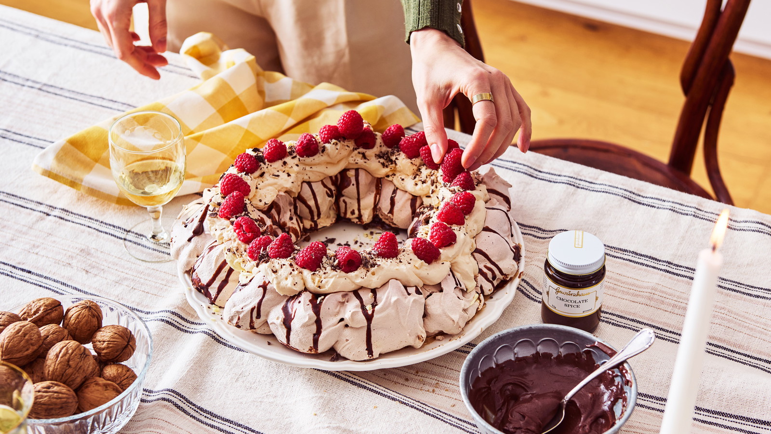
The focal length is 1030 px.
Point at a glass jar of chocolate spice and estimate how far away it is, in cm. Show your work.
Location: (574, 280)
Opposite edges: (570, 326), (578, 231)
Apparent size = √((578 - 570)² + (326 - 231)²) = 95 px
Actual size ≈ 8.2 cm
Depth = focal length × actual size / apparent size = 1030 × 8.2 / 95 = 88.9 cm
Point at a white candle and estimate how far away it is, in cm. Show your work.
Location: (695, 336)
Opposite edges: (673, 433), (725, 209)
Apparent size = √((725 - 673)² + (433 - 209)²) = 230 px
Actual size ≈ 14.6 cm
Depth = focal length × actual size / apparent size = 1030 × 14.6 / 230 = 65.4 cm
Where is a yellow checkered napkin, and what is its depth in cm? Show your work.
Location: (220, 119)
Opposite edges: (33, 165), (399, 100)
Apparent size = √((399 - 33)² + (165 - 100)²) = 372 px
Actual size ≈ 42.7 cm
Depth = focal length × actual size / apparent size = 1030 × 42.7 / 372 = 118.2 cm
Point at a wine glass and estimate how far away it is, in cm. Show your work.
Location: (147, 175)
Opposite edges: (146, 110), (150, 260)
Apparent size = √((150 - 146)² + (260 - 110)²) = 150 px
Actual size ≈ 14.8 cm
Depth = focal length × actual size / apparent size = 1030 × 14.8 / 150 = 101.6 cm
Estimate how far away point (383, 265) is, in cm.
91.7
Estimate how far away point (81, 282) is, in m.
1.015
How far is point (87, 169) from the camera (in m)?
1.120
